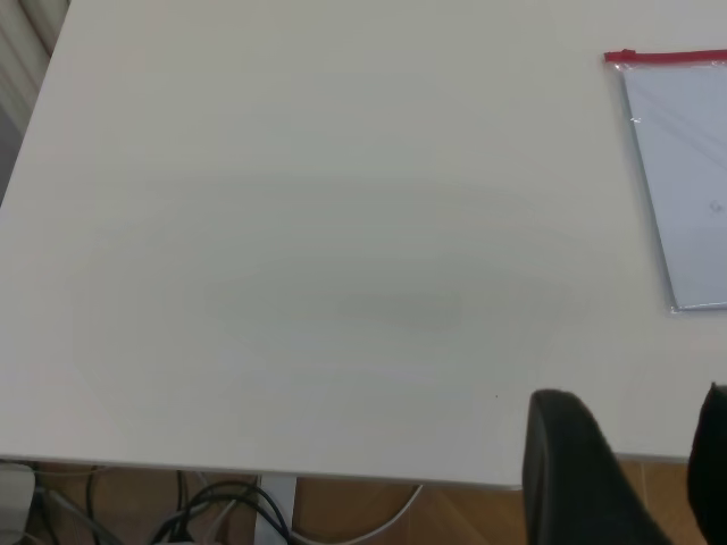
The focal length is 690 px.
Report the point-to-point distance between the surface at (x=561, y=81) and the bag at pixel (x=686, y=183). 13.1 centimeters
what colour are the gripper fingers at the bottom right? The gripper fingers are black.
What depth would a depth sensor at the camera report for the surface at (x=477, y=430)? 45.8 centimeters
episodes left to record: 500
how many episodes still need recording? 500 episodes
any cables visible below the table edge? Yes, there are several cables below the table edge.
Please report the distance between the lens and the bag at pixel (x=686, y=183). 53.4 centimeters
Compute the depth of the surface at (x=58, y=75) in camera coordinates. 59.3 centimeters
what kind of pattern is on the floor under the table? wood grain
